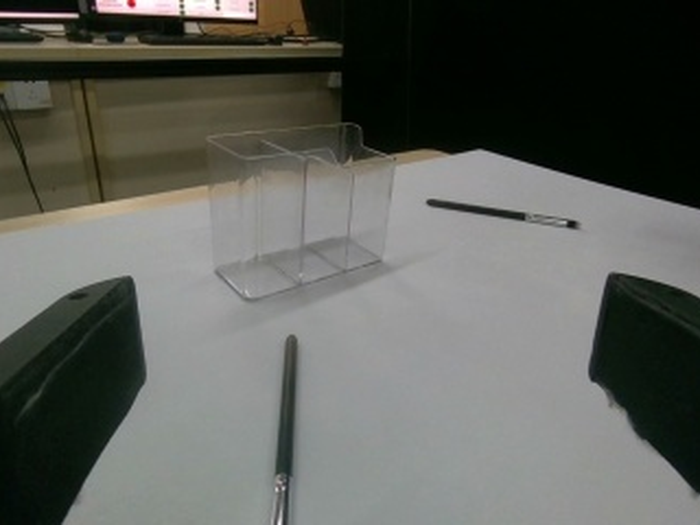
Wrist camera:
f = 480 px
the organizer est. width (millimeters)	133
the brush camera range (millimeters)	230
